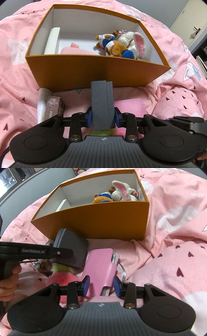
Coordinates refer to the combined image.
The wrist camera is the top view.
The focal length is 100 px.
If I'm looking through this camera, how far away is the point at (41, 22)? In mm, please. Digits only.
126

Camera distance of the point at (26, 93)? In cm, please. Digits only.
15.2

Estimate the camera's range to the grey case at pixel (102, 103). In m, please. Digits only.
0.126

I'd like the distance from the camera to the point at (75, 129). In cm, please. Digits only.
7.0

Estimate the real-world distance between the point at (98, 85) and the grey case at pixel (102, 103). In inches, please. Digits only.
1.0

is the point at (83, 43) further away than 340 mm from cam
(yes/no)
no

